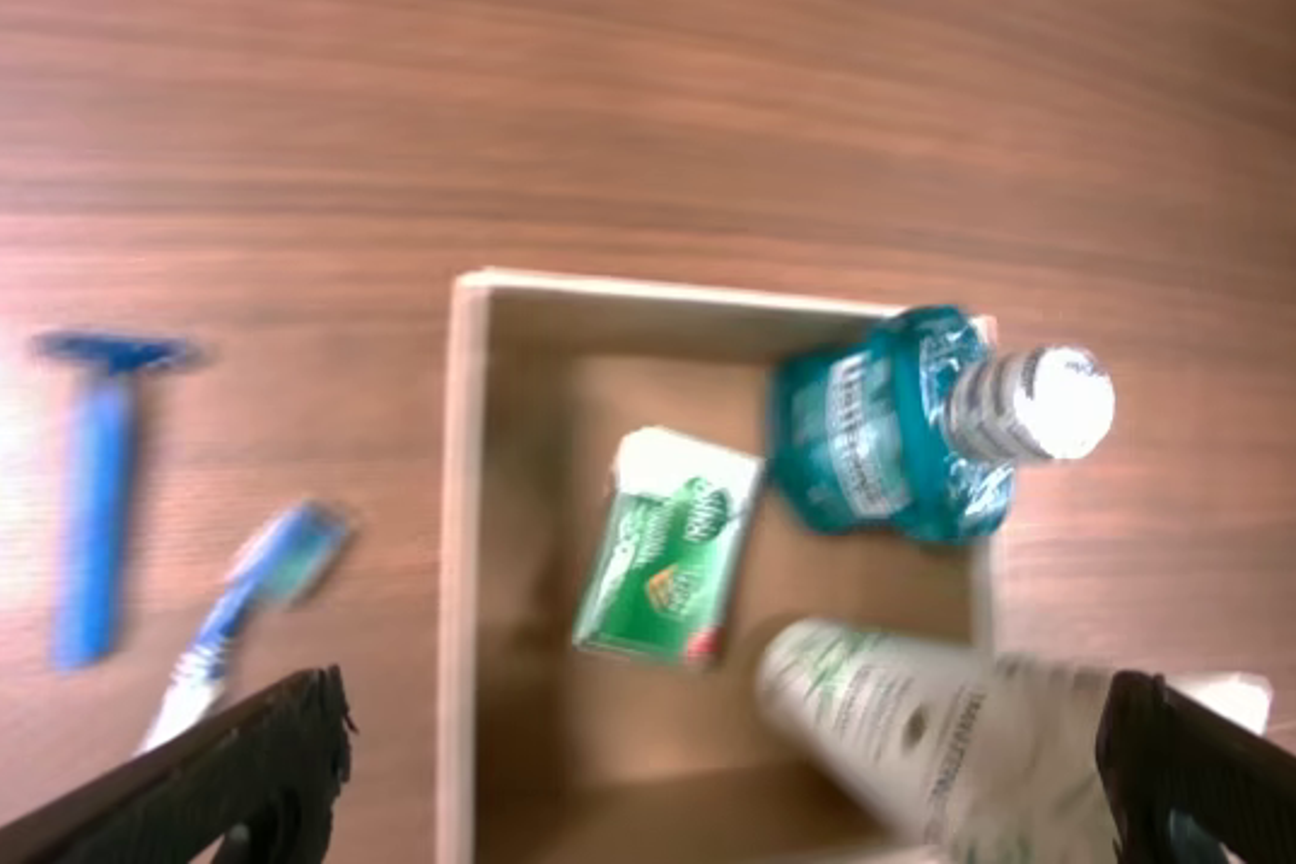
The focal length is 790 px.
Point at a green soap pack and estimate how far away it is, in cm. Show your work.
Position in the image: (686, 481)
Opposite edges: (642, 655), (694, 439)
Apparent span = sqrt((694 - 642)^2 + (655 - 439)^2) = 222 px
Real span: about 8.8 cm
Depth = focal length * real span / apparent span = 790 * 8.8 / 222 = 31.3 cm
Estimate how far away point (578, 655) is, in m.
0.327
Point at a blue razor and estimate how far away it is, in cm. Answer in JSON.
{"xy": [117, 355], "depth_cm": 28.0}
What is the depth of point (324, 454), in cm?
30.2
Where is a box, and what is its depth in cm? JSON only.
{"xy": [611, 759], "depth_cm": 32.7}
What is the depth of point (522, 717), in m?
0.316
